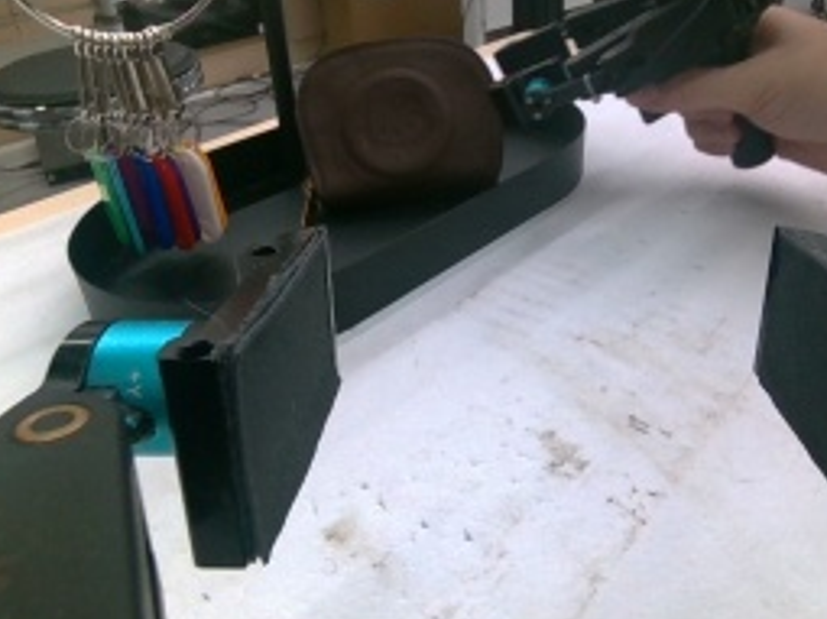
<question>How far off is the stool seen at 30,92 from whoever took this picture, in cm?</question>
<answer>~99.9 cm</answer>
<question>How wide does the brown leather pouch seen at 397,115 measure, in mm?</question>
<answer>~96 mm</answer>
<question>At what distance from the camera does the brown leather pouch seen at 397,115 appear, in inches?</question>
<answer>~13.5 in</answer>
